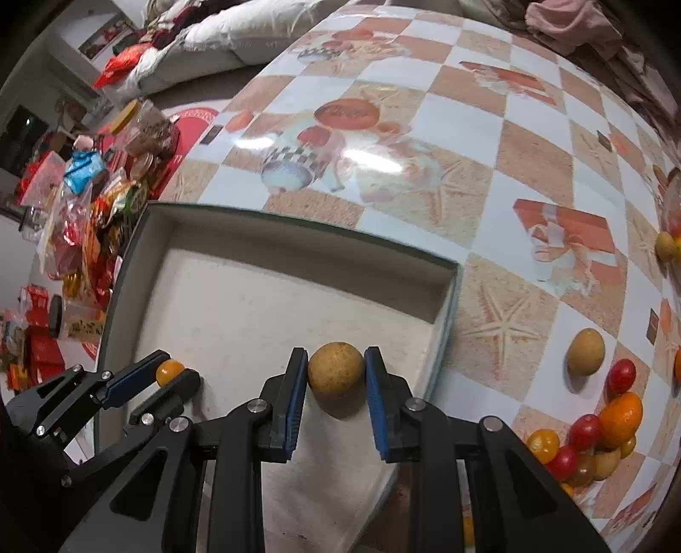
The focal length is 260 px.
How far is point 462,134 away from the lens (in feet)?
0.476

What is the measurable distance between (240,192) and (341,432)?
0.564 ft

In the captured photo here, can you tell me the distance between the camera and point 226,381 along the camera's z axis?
142 mm

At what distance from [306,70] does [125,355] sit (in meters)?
0.316

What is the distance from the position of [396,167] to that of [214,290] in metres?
0.141

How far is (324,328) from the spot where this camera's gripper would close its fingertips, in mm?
20

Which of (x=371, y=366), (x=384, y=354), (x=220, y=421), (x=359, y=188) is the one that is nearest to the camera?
(x=220, y=421)

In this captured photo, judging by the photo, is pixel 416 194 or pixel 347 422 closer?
pixel 347 422

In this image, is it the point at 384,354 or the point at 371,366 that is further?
the point at 384,354

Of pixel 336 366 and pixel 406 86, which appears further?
pixel 406 86

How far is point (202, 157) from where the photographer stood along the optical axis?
7.77 inches

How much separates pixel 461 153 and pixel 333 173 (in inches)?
3.46

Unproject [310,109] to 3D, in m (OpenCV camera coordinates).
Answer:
(-0.020, -0.151, 0.180)

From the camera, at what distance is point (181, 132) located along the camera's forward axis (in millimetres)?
539

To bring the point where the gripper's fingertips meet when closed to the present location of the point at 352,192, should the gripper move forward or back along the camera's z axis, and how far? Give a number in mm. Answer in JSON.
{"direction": "forward", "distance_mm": 25}

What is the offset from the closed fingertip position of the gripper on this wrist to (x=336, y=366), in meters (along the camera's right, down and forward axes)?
(0.000, -0.004, -0.021)

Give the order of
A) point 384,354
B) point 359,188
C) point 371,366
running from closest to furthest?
point 371,366 < point 384,354 < point 359,188

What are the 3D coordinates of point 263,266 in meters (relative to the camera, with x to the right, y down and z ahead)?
(-0.042, -0.014, 0.153)

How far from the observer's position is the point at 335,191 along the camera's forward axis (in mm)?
157

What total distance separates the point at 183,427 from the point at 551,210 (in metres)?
0.219

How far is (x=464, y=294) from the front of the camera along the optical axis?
127 millimetres

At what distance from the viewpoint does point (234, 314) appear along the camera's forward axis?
15.1 cm

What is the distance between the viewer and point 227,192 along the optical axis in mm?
178

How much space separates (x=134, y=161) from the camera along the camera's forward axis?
45.8 cm

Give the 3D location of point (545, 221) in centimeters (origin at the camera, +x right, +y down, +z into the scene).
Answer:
(13.3, -4.3, 12.1)

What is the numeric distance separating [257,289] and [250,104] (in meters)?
0.193

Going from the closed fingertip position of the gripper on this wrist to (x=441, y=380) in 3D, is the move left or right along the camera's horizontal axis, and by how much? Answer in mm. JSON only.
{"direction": "right", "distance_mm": 54}
